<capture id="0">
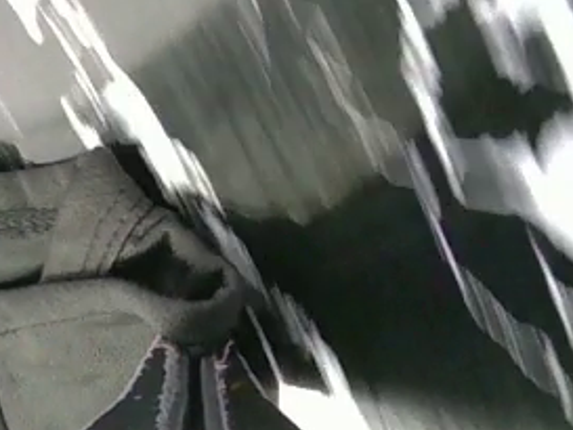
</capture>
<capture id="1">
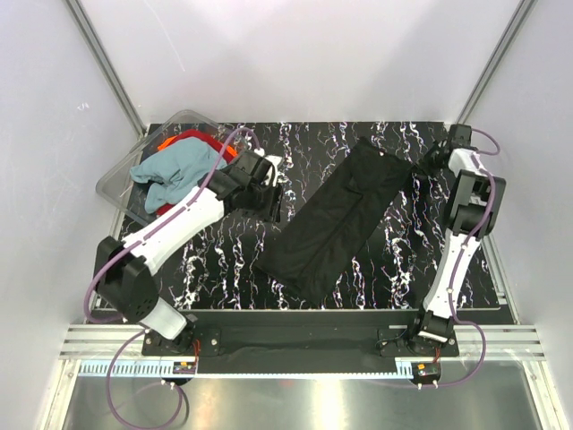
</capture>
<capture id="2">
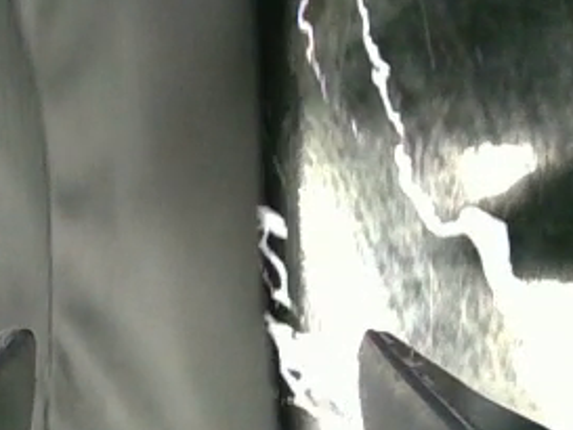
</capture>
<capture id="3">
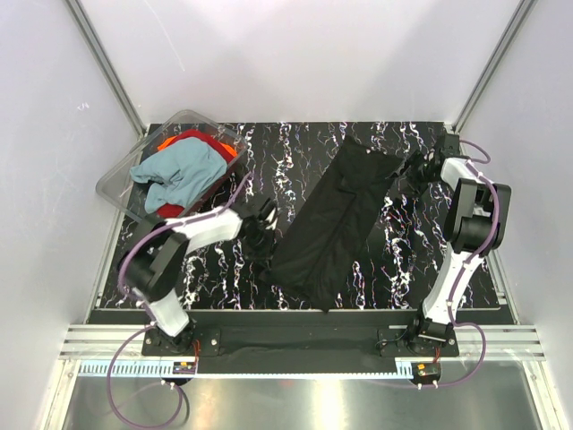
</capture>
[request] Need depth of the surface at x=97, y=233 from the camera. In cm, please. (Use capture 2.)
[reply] I'd say 19.9 cm.
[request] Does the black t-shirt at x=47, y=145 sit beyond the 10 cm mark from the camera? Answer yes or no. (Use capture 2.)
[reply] yes
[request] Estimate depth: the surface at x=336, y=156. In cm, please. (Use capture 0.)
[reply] Looks like 12.4 cm.
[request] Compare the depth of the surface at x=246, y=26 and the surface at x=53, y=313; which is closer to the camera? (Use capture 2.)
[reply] The surface at x=246, y=26 is closer to the camera.
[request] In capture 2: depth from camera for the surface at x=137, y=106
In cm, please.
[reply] Roughly 17.4 cm from the viewpoint.
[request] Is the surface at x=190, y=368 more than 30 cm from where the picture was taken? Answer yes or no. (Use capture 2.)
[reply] no
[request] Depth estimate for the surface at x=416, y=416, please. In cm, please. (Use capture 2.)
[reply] Somewhere near 11.1 cm.
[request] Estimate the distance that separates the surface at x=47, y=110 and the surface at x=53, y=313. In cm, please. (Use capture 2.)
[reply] Approximately 6.3 cm.
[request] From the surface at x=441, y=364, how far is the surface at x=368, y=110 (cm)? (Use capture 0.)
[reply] That's roughly 4.0 cm.
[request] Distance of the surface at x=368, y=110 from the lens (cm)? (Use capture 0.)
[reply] 11.9 cm or so.
